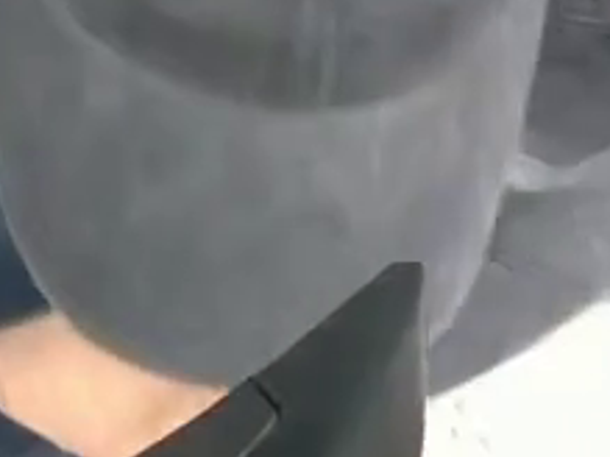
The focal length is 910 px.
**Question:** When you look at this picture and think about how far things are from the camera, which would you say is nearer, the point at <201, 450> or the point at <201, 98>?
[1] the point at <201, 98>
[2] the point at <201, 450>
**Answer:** 2

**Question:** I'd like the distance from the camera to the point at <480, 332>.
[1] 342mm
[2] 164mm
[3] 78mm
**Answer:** 1

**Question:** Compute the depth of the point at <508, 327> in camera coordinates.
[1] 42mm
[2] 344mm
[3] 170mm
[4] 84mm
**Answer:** 2

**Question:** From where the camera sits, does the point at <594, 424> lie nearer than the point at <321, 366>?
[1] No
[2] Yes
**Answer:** 1

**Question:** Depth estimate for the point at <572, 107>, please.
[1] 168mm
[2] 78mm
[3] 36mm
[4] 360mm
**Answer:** 4

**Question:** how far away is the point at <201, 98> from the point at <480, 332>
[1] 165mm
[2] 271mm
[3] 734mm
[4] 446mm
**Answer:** 1

